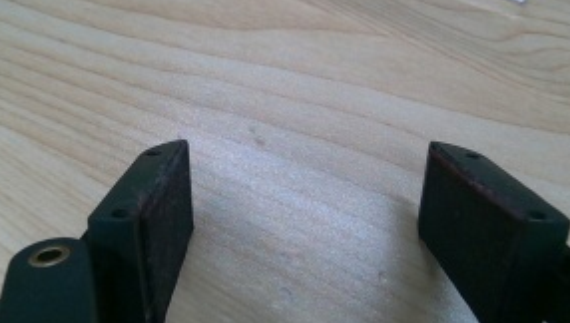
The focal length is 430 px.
- Distance of point [284, 288] from the lens (meters)?
= 0.104
- Distance of point [403, 140] from the lens (meters)?
= 0.125
- Distance of point [315, 194] from the lens (meters)?
= 0.116
